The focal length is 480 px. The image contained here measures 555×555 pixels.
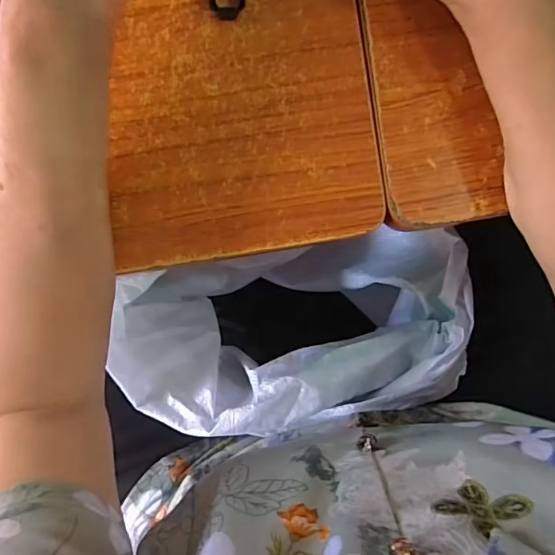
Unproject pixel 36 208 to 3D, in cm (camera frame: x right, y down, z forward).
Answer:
(-12.2, -3.4, 25.1)

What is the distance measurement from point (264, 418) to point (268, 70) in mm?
258

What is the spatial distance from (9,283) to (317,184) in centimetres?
18.7

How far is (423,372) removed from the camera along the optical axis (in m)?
0.389

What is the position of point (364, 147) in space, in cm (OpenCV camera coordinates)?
(5.6, -8.3, 31.6)

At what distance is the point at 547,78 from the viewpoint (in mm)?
265

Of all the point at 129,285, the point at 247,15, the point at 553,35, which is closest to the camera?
the point at 553,35

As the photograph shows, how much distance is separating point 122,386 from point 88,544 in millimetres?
194

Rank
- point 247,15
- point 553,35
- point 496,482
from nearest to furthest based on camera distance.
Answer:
1. point 496,482
2. point 553,35
3. point 247,15

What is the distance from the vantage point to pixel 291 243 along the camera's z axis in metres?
0.315

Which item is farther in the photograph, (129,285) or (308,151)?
(129,285)

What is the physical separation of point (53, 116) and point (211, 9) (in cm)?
12.9

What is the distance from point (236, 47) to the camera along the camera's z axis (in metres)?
0.312

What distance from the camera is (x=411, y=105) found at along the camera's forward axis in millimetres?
315

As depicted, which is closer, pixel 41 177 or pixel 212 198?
pixel 41 177

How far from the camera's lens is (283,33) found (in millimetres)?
312

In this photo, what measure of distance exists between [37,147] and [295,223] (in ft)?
0.491

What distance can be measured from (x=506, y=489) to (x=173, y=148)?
27.2 centimetres

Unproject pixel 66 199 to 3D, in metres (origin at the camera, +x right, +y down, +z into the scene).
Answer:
(-0.109, -0.040, 0.257)

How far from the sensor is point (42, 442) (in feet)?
0.854

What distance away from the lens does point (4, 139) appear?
0.810 ft

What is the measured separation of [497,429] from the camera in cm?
28.7

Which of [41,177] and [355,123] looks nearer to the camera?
[41,177]
